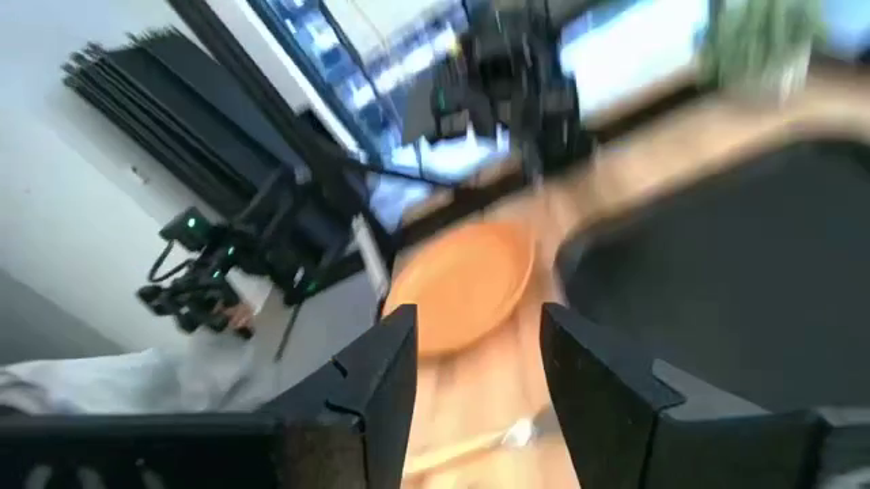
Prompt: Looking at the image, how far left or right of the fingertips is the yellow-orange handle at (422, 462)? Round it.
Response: 3 cm to the left

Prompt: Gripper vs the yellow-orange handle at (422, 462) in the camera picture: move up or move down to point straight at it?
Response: Down

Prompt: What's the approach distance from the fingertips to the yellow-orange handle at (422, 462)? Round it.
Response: 27 cm

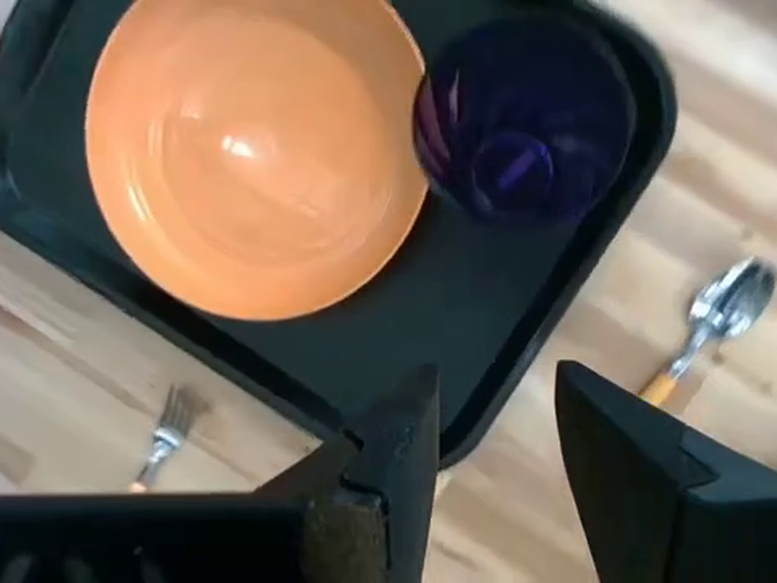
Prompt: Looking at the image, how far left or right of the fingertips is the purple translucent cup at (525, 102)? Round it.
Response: 4 cm to the right

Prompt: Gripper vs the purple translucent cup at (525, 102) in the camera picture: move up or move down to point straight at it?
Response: Up

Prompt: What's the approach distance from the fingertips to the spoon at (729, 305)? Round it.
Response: 25 cm

